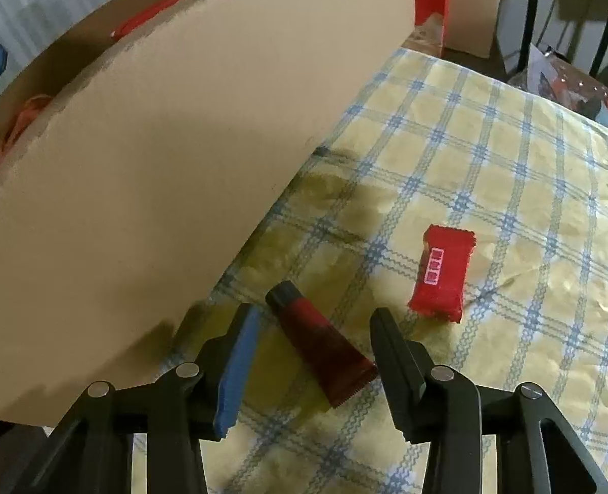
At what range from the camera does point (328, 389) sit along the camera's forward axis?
12.0 cm

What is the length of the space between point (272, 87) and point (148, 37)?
0.06 metres

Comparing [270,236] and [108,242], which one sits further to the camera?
[270,236]

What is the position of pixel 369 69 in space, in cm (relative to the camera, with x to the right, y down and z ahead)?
(4.6, -12.6, 19.2)

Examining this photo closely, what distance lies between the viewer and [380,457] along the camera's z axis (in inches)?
4.14

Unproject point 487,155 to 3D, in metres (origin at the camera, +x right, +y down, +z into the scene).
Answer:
(0.113, -0.055, 0.163)

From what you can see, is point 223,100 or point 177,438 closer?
point 177,438

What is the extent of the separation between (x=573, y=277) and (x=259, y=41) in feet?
0.62

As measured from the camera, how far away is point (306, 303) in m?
0.14

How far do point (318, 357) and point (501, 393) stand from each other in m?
0.08

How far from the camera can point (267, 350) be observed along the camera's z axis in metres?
0.14

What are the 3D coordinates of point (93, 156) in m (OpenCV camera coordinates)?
(-0.058, -0.024, 0.069)

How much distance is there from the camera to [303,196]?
0.17 metres

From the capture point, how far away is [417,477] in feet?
0.32

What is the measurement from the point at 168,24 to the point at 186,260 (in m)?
0.09

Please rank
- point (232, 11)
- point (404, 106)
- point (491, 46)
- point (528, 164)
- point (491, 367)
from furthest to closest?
point (491, 46)
point (404, 106)
point (528, 164)
point (491, 367)
point (232, 11)

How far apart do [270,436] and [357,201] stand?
123 millimetres

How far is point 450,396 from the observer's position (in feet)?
0.21

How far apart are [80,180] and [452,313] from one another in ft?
0.48

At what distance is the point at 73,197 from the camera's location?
0.223 ft

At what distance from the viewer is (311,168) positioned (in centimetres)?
17.7

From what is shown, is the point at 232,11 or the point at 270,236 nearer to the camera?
the point at 232,11

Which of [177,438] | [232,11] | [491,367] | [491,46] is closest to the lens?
[177,438]
